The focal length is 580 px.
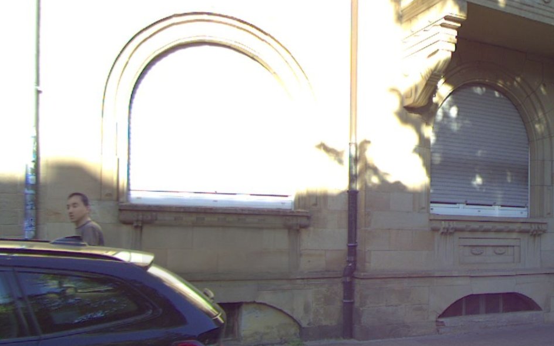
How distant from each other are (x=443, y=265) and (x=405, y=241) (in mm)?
735

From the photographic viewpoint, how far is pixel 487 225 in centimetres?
842

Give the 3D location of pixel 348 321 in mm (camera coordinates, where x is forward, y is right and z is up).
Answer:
(7619, 954, -1902)

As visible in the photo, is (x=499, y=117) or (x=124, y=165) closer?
(x=124, y=165)

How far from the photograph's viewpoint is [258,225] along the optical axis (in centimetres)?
749

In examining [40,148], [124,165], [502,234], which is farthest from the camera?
[502,234]

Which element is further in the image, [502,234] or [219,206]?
[502,234]

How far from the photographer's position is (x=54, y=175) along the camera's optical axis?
677cm

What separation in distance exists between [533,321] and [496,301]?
0.64 metres

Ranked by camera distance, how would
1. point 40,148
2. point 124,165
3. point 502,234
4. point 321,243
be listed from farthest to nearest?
point 502,234 > point 321,243 > point 124,165 > point 40,148

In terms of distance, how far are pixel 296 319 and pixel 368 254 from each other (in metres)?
1.26

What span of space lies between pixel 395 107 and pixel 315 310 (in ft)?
9.44

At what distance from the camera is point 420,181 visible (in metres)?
8.04

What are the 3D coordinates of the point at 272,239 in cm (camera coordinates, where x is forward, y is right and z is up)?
(757, -4, -83)

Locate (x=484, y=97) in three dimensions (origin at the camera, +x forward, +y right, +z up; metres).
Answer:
(8.85, 3.28, 1.18)

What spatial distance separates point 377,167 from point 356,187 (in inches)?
15.4

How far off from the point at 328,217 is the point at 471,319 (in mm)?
2613

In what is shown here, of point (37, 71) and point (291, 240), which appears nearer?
point (37, 71)

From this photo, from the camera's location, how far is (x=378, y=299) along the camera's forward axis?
750cm

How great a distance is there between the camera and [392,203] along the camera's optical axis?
7.84 m

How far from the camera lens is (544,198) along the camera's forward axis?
886 centimetres

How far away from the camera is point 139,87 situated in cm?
742

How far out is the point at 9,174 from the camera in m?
6.67
